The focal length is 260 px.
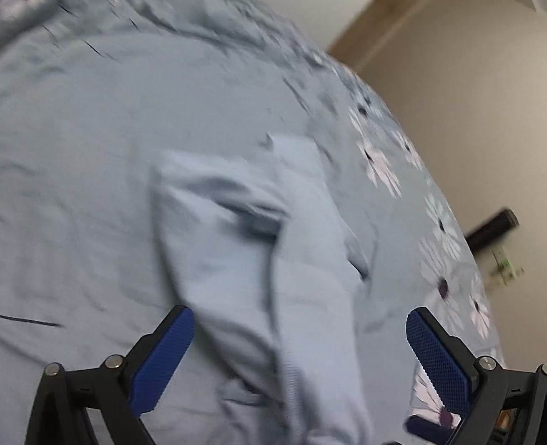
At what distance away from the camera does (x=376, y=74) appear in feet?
8.571

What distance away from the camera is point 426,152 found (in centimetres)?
193.0

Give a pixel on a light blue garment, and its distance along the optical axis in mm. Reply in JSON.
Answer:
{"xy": [261, 272], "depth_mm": 225}

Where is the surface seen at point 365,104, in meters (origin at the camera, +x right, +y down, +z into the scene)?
(0.338, -0.451, 0.854)

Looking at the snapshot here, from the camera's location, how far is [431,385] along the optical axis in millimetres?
296

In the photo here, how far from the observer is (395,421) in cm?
23.7

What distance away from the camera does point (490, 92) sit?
4.373 ft

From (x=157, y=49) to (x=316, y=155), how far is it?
15.39 inches

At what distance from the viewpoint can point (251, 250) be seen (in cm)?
23.6

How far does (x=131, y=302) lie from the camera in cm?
19.4

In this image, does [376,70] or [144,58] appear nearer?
[144,58]

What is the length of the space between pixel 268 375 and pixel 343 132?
459 mm

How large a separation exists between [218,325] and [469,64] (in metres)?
2.729

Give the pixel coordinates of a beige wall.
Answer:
[523,126]

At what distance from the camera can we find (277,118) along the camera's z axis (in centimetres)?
47.9

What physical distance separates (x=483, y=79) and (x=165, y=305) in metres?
2.574

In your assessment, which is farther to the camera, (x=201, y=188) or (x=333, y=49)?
(x=333, y=49)

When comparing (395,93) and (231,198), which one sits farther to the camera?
(395,93)

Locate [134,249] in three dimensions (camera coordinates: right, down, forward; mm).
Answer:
(-133, 25, 217)
